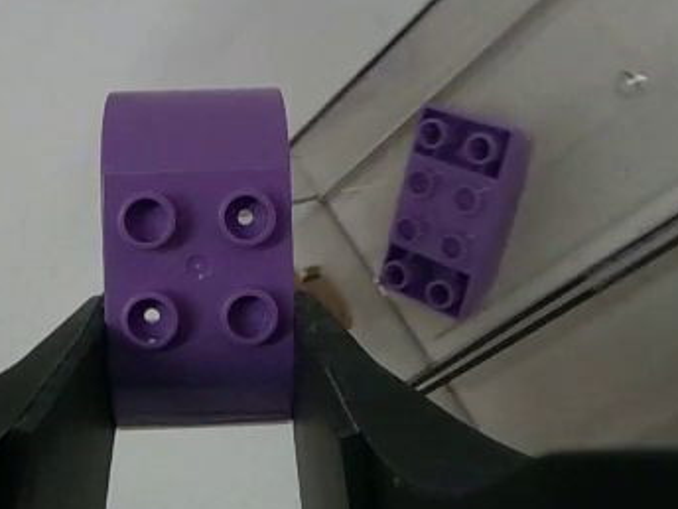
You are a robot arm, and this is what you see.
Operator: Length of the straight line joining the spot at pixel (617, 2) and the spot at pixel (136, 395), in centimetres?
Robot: 18.0 centimetres
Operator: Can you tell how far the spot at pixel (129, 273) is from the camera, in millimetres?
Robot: 128 millimetres
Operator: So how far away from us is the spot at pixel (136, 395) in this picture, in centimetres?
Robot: 13.0 centimetres
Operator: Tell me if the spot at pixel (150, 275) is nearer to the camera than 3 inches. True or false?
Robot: false
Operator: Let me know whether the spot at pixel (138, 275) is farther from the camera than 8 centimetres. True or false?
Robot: true
